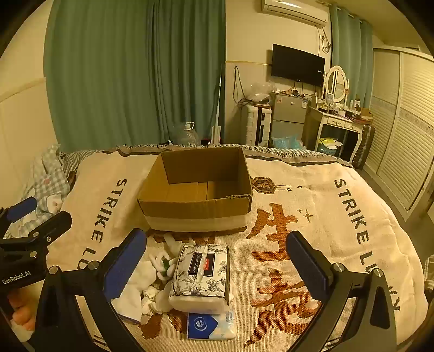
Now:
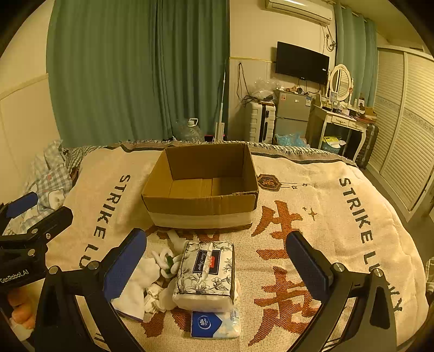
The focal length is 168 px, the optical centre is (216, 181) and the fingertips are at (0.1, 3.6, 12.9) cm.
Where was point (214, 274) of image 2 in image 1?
[209, 276]
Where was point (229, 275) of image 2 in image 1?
[223, 277]
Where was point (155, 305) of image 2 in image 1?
[151, 307]
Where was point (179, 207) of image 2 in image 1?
[174, 210]
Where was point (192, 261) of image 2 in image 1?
[188, 264]
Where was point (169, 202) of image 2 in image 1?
[165, 206]
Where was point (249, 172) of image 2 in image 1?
[243, 176]
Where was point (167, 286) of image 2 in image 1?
[163, 288]
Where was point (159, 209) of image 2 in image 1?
[155, 213]
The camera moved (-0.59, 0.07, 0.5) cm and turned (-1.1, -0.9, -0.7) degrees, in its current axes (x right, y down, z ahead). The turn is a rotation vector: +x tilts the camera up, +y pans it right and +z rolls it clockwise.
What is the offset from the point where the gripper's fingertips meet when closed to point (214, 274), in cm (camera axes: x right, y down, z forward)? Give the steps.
Same point in image 1: (209, 276)
Lens distortion: too large to triangulate
Depth: about 20.6 cm
Right of the camera: about -0.3 cm
Down from the camera: about 12.8 cm
From the fingertips = (right, down, depth) - fingertips = (-0.3, 12.8, 20.6) - (0.1, 3.6, 12.9) = (-0.4, 9.2, 7.7) cm
Between the fingers? no
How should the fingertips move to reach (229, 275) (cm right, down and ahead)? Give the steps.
Same point in image 1: (223, 277)
Lens distortion: too large to triangulate
Depth: about 20.4 cm
Right of the camera: about 1.7 cm
Down from the camera: about 12.9 cm
From the fingertips = (right, down, depth) - fingertips = (1.7, 12.9, 20.4) - (0.1, 3.6, 12.9) = (1.6, 9.3, 7.5) cm
Between the fingers? no
